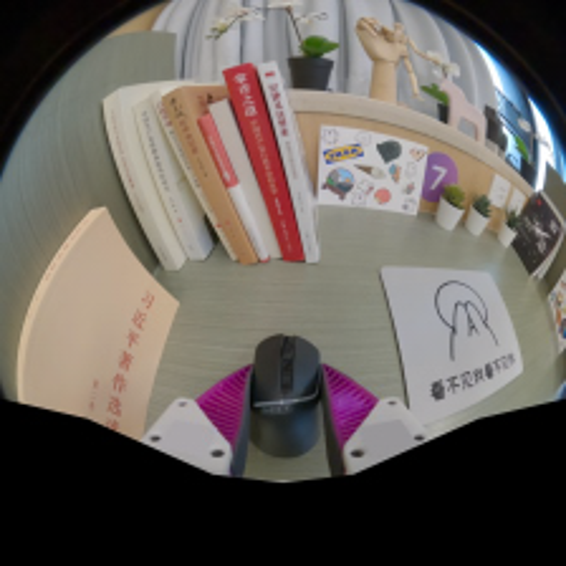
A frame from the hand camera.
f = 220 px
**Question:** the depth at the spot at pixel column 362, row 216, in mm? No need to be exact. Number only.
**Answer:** 357

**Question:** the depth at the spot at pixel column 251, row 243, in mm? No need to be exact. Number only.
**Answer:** 260

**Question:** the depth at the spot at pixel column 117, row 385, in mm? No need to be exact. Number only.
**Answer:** 136

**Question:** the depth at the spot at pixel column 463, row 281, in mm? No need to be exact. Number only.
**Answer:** 256

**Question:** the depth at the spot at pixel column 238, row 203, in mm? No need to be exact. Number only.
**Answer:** 217

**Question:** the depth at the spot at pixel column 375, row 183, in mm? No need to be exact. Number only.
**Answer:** 341

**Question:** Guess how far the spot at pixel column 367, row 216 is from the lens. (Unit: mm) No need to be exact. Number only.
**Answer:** 357

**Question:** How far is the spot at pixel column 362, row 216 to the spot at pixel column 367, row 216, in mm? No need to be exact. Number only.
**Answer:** 10

